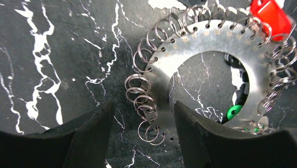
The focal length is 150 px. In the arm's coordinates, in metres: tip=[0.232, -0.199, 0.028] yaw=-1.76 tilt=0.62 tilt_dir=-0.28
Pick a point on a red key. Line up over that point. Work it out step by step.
Red key: pixel (270, 16)
Spot straight below the gripper: (143, 99)
Offset right in the picture ≈ 0.120 m
Offset up in the picture ≈ 0.083 m
Picture right, in the arm's axes = (cos(yaw), sin(yaw)) = (cos(-1.76), sin(-1.76)) = (-0.188, -0.982)
Picture up, in the arm's axes = (-sin(yaw), cos(yaw)) = (0.982, -0.188)
Move = offset right * picture right + offset up * picture up = 0.120 * (-0.188, -0.982) + 0.083 * (0.982, -0.188) = (0.059, -0.133) m
Goal = tip + move = (0.232, -0.199) + (0.059, -0.133) = (0.291, -0.332) m
Length of the move = sqrt(0.059^2 + (-0.133)^2) = 0.145 m
Lined up before the move (within 0.02 m)? 0.145 >= 0.02, so no
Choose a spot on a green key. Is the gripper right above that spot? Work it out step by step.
Green key: pixel (233, 111)
Spot straight below the gripper: (143, 99)
Offset right in the picture ≈ 0.104 m
Offset up in the picture ≈ -0.018 m
Picture right, in the arm's axes = (cos(yaw), sin(yaw)) = (cos(-1.76), sin(-1.76)) = (-0.188, -0.982)
Picture up, in the arm's axes = (-sin(yaw), cos(yaw)) = (0.982, -0.188)
Move = offset right * picture right + offset up * picture up = 0.104 * (-0.188, -0.982) + (-0.018) * (0.982, -0.188) = (-0.037, -0.099) m
Goal = tip + move = (0.232, -0.199) + (-0.037, -0.099) = (0.195, -0.298) m
Length of the move = sqrt((-0.037)^2 + (-0.099)^2) = 0.106 m
Lined up (within 0.02 m)? 0.106 >= 0.02, so no
